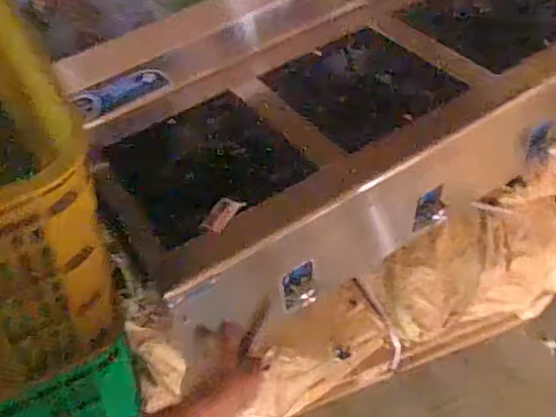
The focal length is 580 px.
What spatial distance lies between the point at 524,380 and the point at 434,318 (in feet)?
1.54

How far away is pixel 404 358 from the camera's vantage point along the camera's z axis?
1520mm

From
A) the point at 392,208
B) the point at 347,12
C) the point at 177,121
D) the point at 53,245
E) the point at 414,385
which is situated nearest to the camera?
the point at 53,245

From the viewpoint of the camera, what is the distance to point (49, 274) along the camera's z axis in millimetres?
498

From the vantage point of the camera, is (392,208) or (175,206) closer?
(175,206)

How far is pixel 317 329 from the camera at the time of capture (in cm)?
120.8

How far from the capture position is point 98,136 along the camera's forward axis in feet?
3.58

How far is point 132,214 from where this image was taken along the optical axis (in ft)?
3.75

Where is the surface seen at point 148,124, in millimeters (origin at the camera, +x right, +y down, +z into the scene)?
(-263, -170, 1128)

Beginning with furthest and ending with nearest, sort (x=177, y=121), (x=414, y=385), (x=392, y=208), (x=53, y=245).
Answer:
(x=392, y=208) → (x=414, y=385) → (x=177, y=121) → (x=53, y=245)

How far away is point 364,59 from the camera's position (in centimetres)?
117.6

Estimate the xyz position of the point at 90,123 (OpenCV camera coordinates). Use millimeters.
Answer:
(-364, -165, 1071)

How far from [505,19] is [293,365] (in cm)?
88.2

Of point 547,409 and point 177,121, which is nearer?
point 177,121

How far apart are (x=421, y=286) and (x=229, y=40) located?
0.68 meters

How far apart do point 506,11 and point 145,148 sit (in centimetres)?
85.1

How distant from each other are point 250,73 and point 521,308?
0.98m

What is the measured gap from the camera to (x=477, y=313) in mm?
1613

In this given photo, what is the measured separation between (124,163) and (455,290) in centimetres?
76.2

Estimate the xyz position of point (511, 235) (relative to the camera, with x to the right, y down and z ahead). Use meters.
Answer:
(0.535, 0.058, 1.424)

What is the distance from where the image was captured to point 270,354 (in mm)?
1151

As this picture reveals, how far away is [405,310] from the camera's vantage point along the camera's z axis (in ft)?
4.12

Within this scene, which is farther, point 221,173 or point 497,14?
point 497,14
